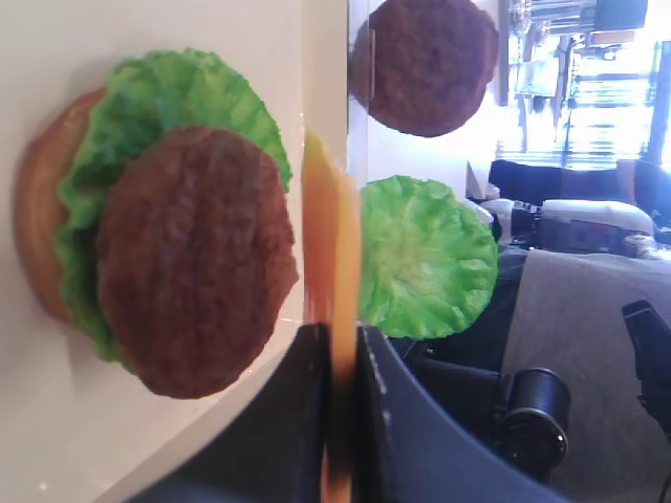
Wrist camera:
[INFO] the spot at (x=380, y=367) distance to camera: 3.7 inches.
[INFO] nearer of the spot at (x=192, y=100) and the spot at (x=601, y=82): The spot at (x=192, y=100).
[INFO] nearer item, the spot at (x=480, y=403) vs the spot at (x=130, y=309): The spot at (x=130, y=309).
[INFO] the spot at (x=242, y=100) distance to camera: 8.3 inches.
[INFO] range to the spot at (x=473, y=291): 13.4 inches.
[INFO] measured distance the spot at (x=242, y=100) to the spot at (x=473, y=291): 8.1 inches.
